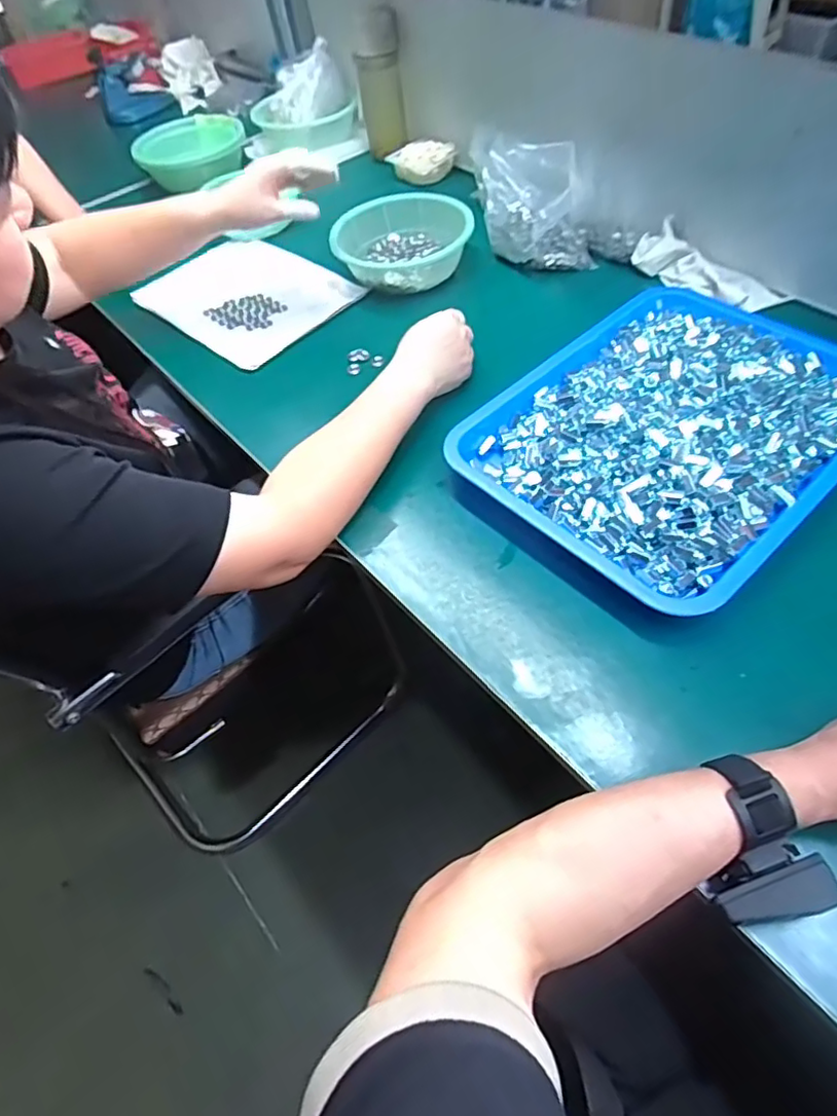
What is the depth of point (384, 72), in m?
0.986
